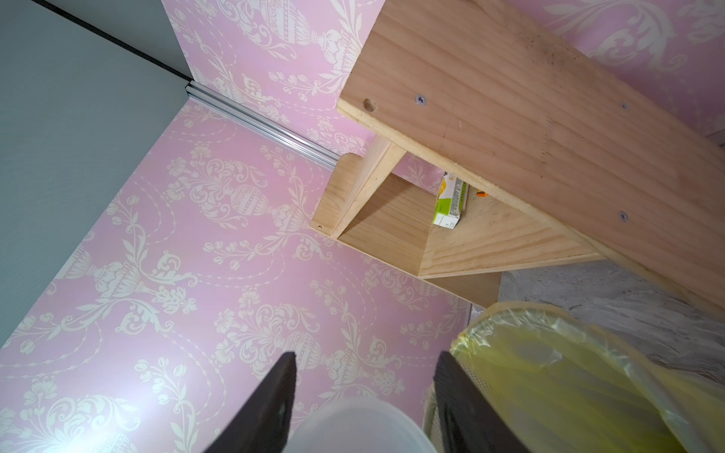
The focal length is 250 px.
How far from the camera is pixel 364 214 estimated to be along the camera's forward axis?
0.586 meters

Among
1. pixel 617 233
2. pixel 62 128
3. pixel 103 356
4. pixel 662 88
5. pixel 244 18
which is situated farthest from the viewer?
pixel 62 128

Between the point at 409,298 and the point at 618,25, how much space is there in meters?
0.648

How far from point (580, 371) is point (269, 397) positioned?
0.294 m

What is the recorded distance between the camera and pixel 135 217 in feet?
2.018

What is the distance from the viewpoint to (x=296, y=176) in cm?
75.6

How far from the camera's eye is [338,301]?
2.291ft

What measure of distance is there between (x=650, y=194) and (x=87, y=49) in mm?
1232

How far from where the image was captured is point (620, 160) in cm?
25.4

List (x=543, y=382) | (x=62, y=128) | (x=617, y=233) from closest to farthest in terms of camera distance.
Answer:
(x=617, y=233)
(x=543, y=382)
(x=62, y=128)

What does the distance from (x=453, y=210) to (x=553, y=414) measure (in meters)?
0.300

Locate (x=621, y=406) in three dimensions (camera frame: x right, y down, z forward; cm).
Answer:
(25.3, 16.8, 24.9)

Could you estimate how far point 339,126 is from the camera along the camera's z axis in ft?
2.180

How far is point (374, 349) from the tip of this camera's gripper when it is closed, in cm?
65.7

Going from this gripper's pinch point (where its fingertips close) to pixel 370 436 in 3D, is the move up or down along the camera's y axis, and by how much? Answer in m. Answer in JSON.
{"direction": "down", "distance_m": 0.018}

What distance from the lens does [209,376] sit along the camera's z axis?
0.578 meters

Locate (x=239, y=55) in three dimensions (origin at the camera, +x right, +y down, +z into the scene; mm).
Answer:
(-278, -352, 574)

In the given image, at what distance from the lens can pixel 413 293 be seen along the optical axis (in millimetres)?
763

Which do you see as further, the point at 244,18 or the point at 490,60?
the point at 244,18

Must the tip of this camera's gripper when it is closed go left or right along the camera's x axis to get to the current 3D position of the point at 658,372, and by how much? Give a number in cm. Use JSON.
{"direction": "right", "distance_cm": 16.0}

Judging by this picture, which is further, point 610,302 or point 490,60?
point 610,302

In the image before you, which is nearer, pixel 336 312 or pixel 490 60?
pixel 490 60

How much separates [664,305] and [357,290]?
22.54 inches

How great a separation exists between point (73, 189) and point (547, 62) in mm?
950

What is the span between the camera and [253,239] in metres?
0.678

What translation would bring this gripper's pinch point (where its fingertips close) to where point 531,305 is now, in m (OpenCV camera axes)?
(0.141, 0.015, 0.119)

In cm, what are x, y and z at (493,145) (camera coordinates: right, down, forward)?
(11.0, -6.0, 21.4)
